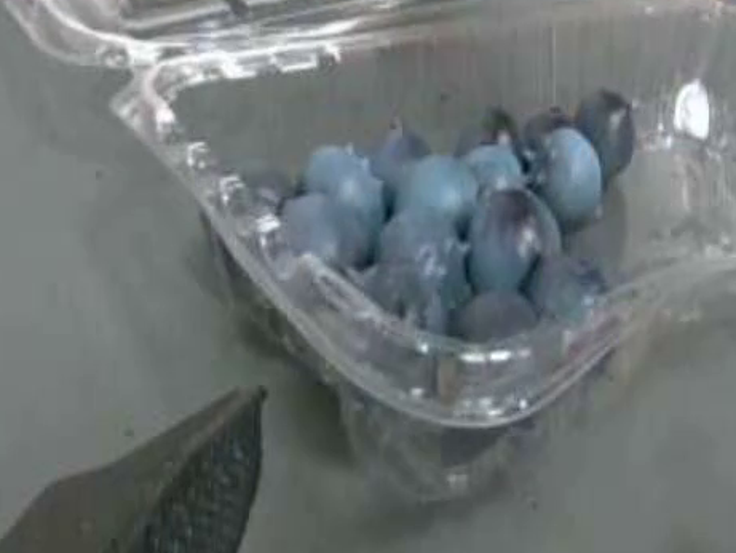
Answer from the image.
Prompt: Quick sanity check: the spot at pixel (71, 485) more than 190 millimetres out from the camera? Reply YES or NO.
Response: NO.

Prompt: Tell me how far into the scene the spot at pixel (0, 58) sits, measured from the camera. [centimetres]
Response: About 20.6 centimetres.

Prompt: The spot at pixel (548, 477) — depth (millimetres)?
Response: About 147 millimetres.

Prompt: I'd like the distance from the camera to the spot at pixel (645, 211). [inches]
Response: About 8.5 inches.

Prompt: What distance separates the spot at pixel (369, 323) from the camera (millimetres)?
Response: About 120 millimetres.

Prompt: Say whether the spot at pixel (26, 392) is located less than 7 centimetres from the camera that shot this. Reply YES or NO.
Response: NO.

